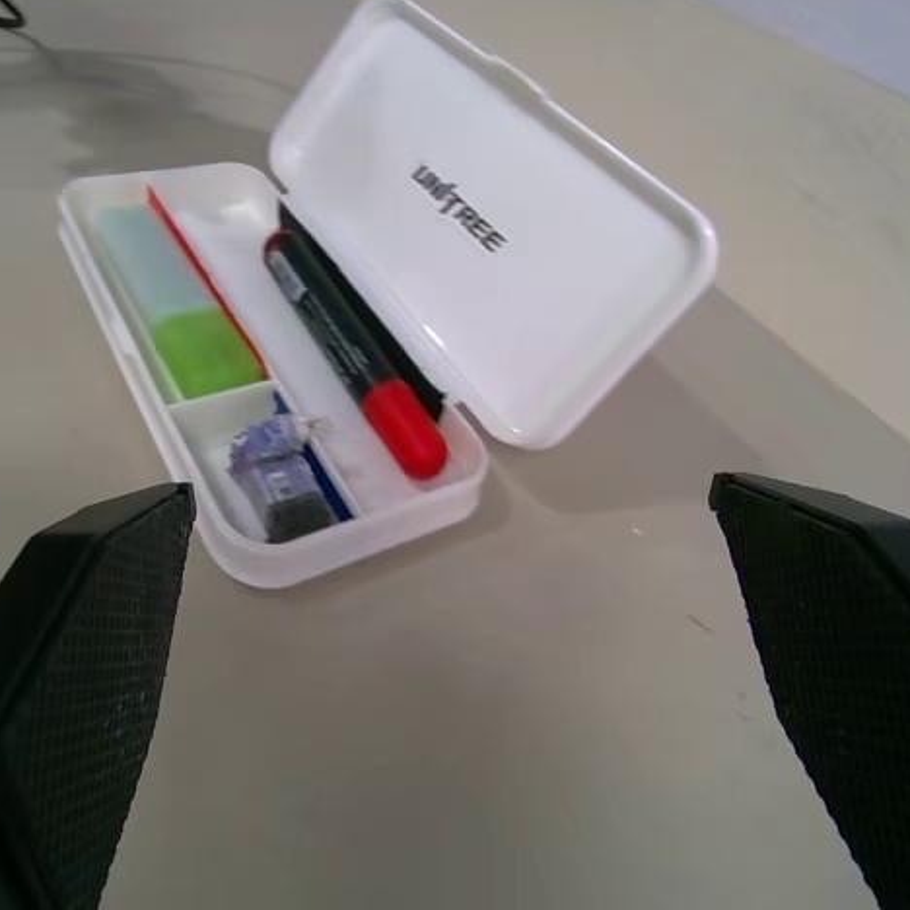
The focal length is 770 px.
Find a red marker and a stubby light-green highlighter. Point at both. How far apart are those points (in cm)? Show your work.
Red marker: at (385, 395), depth ≈ 25.4 cm
Stubby light-green highlighter: at (207, 356), depth ≈ 25.6 cm
Gap across the image ≈ 6.1 cm
Depth gap = 25.6 - 25.4 = 0.2 cm
Distance = √(gap across the image² + depth gap²) = √(6.1² + 0.2²) = 6.1 cm
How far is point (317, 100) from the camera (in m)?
0.32
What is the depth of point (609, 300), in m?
0.23
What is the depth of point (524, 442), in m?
0.25
